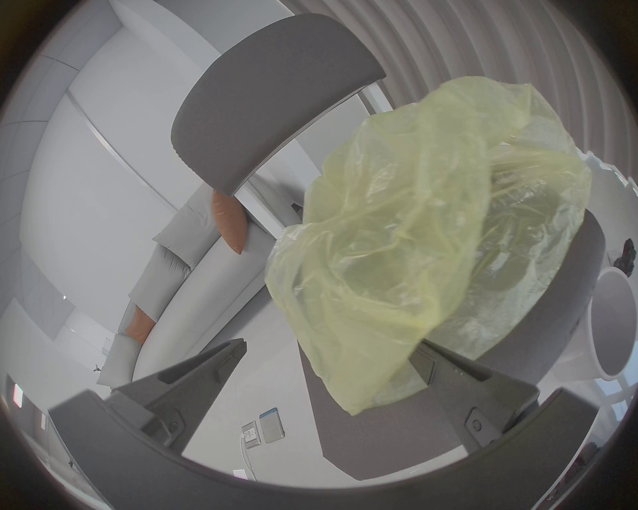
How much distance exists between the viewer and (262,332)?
3.041ft

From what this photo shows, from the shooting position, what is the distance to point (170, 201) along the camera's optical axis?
118.4 cm

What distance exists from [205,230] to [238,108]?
1.107m

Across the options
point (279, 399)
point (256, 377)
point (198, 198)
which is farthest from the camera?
point (198, 198)

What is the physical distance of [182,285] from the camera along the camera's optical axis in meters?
1.054

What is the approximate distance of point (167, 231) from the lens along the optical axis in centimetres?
102.6

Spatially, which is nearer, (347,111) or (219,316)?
(219,316)

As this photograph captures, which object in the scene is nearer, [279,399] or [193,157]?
[193,157]

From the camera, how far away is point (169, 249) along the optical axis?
3.515 feet

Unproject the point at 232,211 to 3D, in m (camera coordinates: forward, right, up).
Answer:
(0.685, -0.381, 0.192)

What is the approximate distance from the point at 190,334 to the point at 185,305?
0.189 meters

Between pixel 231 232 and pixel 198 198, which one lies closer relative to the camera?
pixel 231 232

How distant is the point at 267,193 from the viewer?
2.518ft

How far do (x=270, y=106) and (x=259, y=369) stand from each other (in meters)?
1.021

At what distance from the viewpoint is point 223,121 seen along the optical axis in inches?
8.72

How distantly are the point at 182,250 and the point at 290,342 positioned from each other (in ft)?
3.471

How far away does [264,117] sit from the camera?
0.760 ft

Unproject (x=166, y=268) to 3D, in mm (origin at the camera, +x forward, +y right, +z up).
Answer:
(1058, -1187, -102)

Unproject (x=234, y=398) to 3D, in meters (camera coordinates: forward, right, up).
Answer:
(0.711, -0.471, -0.787)

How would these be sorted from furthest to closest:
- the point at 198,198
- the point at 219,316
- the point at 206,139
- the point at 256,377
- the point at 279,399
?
the point at 198,198, the point at 219,316, the point at 256,377, the point at 279,399, the point at 206,139

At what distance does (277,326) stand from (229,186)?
2.604 ft

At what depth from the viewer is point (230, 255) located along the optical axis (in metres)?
0.824

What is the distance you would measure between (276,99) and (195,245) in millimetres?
1230
